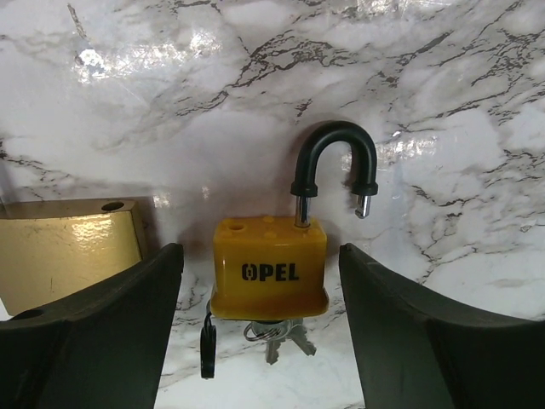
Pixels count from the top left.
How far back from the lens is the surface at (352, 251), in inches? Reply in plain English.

The z-distance from the camera to the surface at (352, 251) is 5.1 inches.

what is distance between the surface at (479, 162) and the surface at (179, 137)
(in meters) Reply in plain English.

distance from the surface at (479, 162) to the surface at (179, 137) is roughly 0.125 meters

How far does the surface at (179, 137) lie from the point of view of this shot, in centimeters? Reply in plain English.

Seen from the camera, the surface at (179, 137) lies at a depth of 13.2 centimeters.

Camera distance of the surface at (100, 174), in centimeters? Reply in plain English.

The range from the camera to the surface at (100, 174) is 13.7 centimeters.

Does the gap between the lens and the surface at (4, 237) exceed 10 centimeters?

yes

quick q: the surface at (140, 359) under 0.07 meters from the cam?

no

